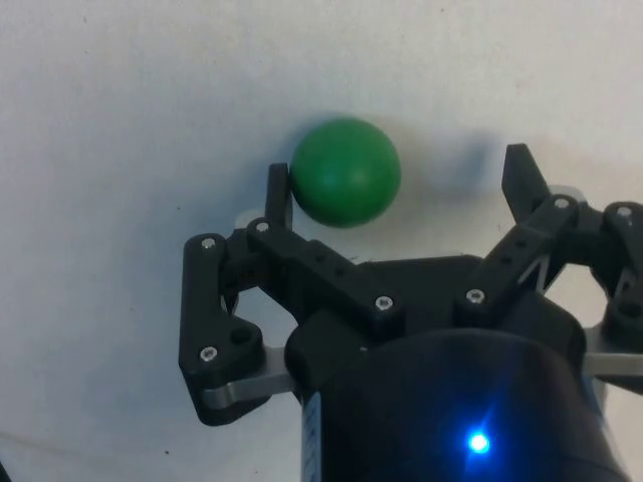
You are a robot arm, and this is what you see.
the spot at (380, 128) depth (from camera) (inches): 10.1
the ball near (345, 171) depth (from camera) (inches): 8.7
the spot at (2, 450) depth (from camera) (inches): 16.8
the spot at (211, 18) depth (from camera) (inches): 9.0
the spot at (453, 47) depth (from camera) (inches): 9.2
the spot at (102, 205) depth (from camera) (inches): 11.2
